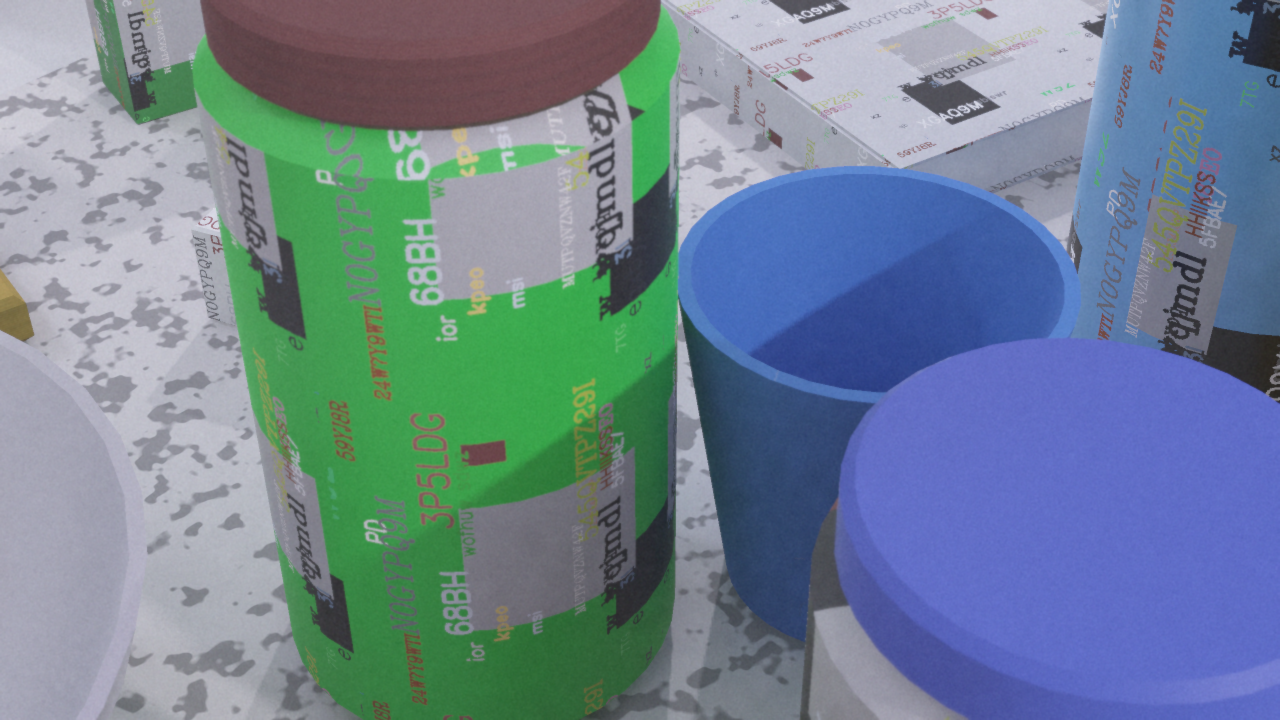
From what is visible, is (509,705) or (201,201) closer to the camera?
(509,705)

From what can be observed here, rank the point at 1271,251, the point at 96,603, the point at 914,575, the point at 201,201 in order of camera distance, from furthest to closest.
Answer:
the point at 201,201 > the point at 1271,251 > the point at 96,603 > the point at 914,575

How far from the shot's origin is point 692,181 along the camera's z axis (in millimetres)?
507

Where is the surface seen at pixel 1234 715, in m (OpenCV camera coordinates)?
(0.074, 0.044, 0.227)

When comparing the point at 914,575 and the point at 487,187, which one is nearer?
the point at 914,575

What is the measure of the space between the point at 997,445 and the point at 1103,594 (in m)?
0.031

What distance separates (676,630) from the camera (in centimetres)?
37.5

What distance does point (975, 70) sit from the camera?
514 mm

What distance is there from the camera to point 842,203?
0.375m

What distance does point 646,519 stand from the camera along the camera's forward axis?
334 millimetres

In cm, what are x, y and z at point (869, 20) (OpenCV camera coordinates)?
(6.8, -10.0, 53.8)

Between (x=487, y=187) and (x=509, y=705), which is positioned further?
(x=509, y=705)

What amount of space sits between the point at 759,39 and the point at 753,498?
0.711ft

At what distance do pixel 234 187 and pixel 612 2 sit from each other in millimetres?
66

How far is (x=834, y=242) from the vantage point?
0.379 metres

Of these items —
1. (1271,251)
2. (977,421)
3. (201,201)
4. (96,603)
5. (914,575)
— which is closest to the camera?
(914,575)

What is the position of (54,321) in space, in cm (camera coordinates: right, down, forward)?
(-14.7, -1.0, 45.8)

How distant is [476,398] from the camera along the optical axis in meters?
0.292

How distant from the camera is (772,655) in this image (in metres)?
0.370

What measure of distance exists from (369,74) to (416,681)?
0.125 metres

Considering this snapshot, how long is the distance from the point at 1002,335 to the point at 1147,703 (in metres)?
0.153

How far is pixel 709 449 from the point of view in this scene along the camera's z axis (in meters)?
0.359
